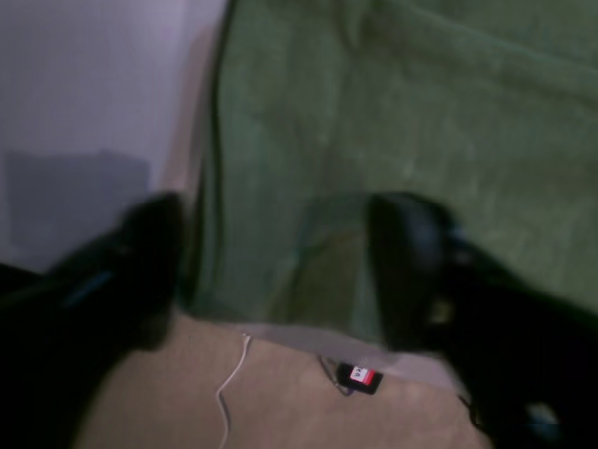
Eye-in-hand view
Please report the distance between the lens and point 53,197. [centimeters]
12.6cm.
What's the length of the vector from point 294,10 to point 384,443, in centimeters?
119.0cm.
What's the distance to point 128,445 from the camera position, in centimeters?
104.5cm.
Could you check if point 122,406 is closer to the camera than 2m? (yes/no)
Yes.
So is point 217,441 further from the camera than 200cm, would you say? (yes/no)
No.
